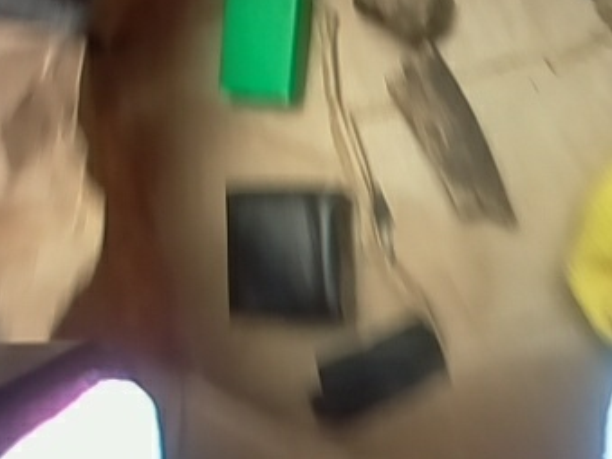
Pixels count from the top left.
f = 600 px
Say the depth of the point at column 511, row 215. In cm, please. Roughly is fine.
Around 21 cm.
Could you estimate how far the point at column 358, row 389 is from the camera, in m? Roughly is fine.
Roughly 0.22 m from the viewpoint.
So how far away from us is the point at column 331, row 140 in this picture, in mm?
I'd estimate 227 mm.
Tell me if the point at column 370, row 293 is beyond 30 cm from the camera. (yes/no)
no
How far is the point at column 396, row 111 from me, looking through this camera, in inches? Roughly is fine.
The point at column 396, row 111 sits about 9 in away.
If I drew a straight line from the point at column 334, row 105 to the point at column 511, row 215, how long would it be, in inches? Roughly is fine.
3 in or so.
